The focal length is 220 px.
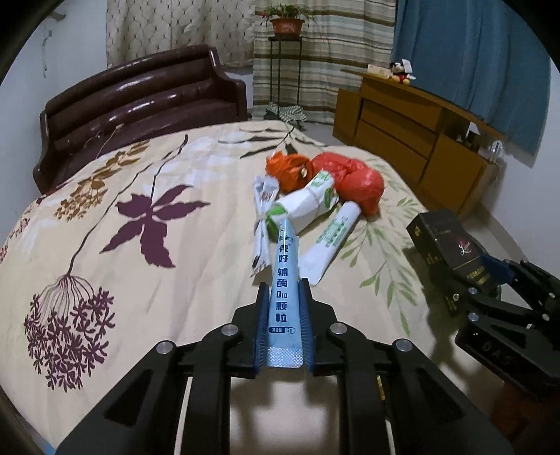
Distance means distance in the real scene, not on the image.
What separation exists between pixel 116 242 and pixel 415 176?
4.901 ft

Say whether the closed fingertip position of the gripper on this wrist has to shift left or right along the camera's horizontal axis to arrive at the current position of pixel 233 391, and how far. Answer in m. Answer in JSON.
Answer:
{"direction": "left", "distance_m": 0.030}

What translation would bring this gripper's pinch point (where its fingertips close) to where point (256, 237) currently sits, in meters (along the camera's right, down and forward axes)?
(-0.022, -0.033, 0.043)

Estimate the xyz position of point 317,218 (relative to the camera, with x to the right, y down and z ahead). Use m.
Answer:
(0.034, -0.017, 0.208)

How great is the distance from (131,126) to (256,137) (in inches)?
64.72

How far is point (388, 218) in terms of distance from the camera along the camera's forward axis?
0.685 ft

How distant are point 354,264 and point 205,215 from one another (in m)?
0.147

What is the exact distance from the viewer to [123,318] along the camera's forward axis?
0.406 ft

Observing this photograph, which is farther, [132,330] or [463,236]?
[463,236]

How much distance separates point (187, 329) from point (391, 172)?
31.2cm

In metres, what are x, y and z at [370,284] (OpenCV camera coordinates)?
(0.070, 0.039, 0.159)

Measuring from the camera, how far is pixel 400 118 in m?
1.094

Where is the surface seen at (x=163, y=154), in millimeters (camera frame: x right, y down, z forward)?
(-221, -149, 332)

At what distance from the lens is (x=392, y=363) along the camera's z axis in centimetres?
6.0

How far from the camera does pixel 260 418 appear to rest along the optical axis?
0.091 metres

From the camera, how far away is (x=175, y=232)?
0.186 m

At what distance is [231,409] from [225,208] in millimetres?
179

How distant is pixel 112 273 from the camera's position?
0.149 m

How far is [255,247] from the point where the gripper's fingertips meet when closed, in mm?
51

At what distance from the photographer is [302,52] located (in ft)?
4.831

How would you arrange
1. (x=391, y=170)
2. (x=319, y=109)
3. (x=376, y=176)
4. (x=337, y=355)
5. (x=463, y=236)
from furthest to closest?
(x=319, y=109) → (x=391, y=170) → (x=376, y=176) → (x=463, y=236) → (x=337, y=355)

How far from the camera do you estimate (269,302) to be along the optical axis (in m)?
0.108

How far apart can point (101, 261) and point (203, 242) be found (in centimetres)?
11.5

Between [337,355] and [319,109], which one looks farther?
[319,109]

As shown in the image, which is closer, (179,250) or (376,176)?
(179,250)

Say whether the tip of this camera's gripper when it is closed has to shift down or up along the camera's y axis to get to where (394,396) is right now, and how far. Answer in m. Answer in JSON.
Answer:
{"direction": "down", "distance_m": 0.019}

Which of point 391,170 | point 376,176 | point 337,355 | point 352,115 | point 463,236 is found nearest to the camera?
point 337,355
